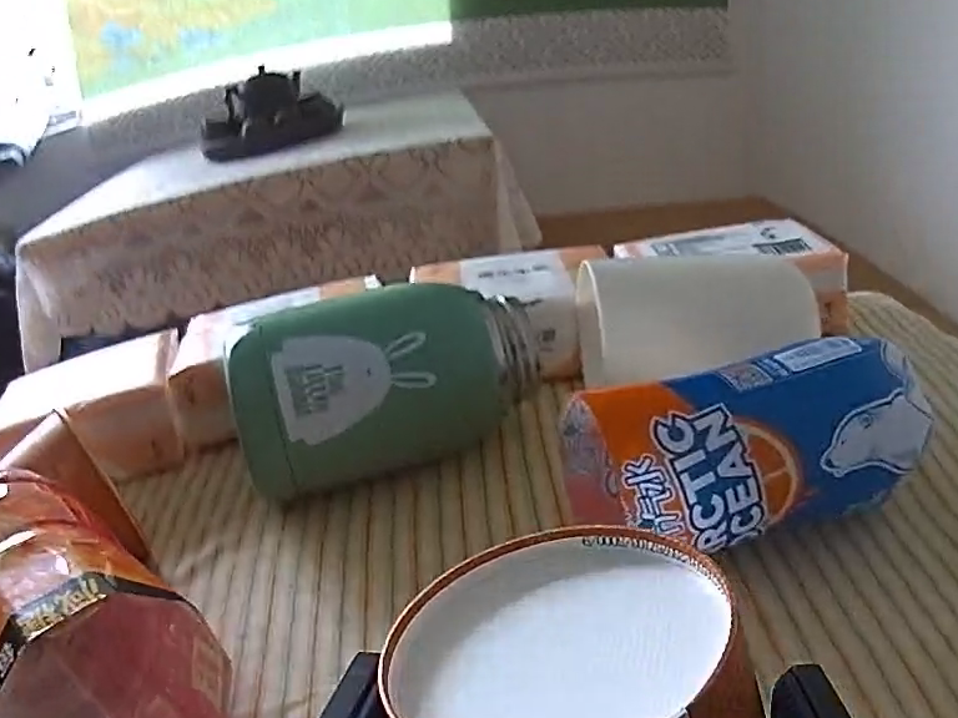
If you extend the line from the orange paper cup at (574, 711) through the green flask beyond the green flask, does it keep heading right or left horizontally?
left

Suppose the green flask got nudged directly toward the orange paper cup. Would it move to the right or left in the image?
right

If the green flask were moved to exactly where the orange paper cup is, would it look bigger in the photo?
yes

